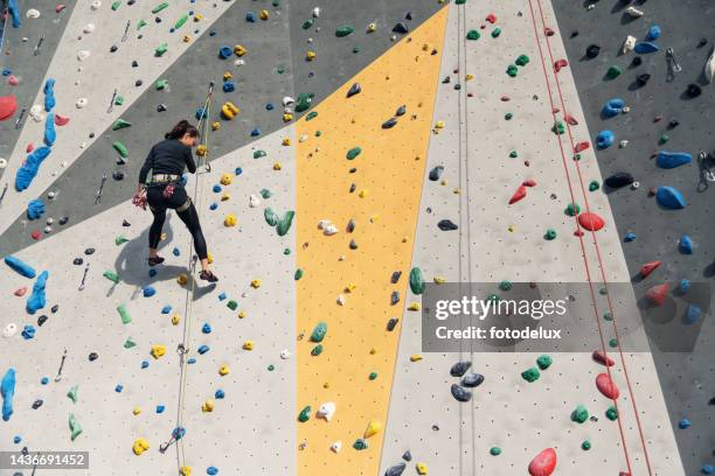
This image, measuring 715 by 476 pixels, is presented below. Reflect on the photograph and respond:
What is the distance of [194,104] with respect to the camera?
23.3ft

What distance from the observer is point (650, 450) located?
525 centimetres

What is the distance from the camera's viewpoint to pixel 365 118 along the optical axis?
680cm

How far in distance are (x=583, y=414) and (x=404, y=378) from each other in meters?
1.22

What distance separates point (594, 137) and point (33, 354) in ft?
15.1

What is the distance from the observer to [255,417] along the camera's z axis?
226 inches

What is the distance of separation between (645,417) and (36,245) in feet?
15.9

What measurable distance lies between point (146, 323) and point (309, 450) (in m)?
1.62

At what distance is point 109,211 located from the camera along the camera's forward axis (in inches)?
266

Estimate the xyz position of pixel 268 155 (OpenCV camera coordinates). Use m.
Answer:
(-0.74, -0.69, 6.79)

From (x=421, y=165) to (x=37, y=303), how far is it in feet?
10.5

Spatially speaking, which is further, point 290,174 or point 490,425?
point 290,174

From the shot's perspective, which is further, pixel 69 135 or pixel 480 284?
pixel 69 135

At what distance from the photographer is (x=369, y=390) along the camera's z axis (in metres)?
5.70

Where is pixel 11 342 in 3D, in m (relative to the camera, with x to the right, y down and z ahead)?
(-2.66, 0.80, 6.26)

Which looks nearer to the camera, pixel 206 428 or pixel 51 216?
pixel 206 428

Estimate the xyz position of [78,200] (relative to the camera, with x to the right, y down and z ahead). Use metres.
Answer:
(-2.33, -0.32, 6.83)

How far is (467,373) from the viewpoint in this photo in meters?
5.64

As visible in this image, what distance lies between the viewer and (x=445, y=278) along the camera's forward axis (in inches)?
236

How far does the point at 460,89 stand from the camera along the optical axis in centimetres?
675

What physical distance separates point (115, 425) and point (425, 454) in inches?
87.8
